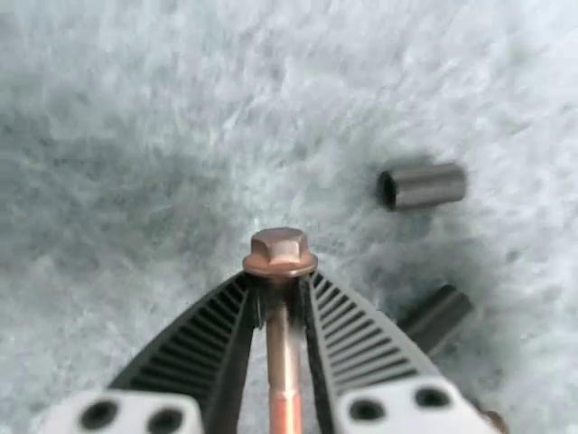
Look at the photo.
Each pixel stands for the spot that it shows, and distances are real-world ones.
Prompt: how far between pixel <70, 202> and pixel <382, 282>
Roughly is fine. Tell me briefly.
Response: The estimated distance from pixel <382, 282> to pixel <70, 202> is 12 cm.

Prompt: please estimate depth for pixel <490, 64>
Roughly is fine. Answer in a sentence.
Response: Relative to the camera, pixel <490, 64> sits at a depth of 19 cm.

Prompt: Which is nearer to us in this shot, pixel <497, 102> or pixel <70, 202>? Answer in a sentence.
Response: Of the two, pixel <497, 102> and pixel <70, 202>, the one nearest the camera is pixel <70, 202>.

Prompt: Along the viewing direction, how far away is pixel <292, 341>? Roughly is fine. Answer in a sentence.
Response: From the viewpoint of this photo, pixel <292, 341> is 11 cm away.

